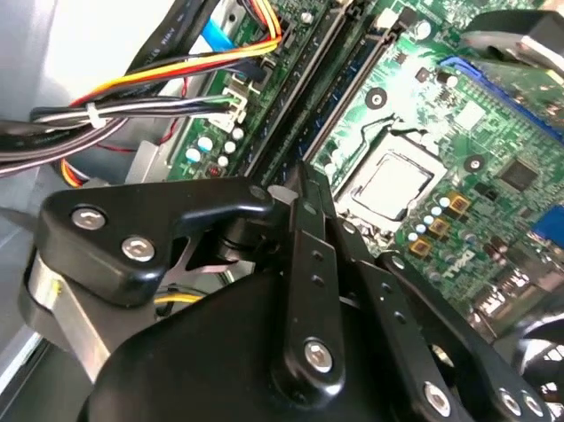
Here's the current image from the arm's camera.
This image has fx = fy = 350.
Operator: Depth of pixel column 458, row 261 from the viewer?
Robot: roughly 24.5 centimeters
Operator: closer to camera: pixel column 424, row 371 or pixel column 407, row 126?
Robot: pixel column 424, row 371
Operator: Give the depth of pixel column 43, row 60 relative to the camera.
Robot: roughly 19.1 centimeters
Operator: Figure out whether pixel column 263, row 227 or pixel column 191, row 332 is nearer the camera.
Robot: pixel column 191, row 332
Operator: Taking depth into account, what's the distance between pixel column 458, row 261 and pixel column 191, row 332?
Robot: roughly 22.7 centimeters
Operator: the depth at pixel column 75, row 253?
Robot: roughly 7.0 centimeters
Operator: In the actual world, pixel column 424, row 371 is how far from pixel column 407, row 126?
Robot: roughly 15.3 centimeters
